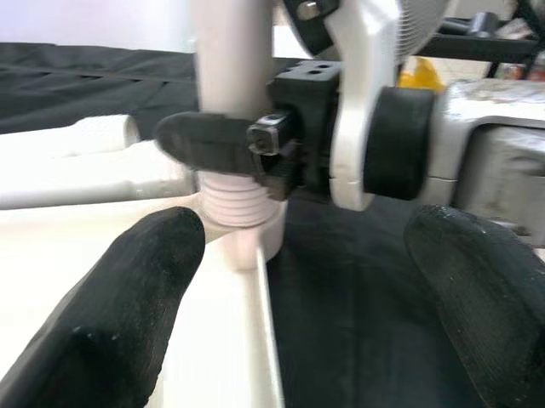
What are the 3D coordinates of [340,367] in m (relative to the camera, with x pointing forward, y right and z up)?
(0.168, 0.031, -0.081)

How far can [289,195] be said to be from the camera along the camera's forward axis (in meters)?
0.155

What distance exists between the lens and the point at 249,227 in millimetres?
197

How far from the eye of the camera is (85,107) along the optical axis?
14.38 inches

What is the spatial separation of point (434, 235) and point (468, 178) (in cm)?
5.9

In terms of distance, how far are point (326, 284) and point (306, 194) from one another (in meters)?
0.073

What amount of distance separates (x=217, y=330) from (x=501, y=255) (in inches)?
5.44

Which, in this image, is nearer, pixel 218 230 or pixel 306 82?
pixel 306 82

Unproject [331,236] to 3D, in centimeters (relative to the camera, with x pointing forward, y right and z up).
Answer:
(23.9, 3.8, -2.4)

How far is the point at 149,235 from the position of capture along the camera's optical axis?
3.02 inches

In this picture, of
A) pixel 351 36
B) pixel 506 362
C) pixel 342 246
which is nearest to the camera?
pixel 506 362

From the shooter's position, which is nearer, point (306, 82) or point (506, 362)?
point (506, 362)

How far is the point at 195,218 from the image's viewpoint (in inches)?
3.77

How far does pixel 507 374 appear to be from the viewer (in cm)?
6.2

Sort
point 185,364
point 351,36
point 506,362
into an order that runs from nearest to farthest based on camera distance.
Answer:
point 506,362 → point 351,36 → point 185,364

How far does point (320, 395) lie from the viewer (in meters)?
0.159

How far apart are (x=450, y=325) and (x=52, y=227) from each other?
20.3 centimetres

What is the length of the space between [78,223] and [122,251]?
5.90 inches

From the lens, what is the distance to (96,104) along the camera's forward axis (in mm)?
372

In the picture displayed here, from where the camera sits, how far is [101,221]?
0.198 m

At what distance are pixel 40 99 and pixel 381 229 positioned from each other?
1.241ft

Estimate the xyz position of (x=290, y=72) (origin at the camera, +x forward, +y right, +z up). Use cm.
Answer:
(14.6, 0.6, 5.5)

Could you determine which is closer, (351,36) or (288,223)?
(351,36)
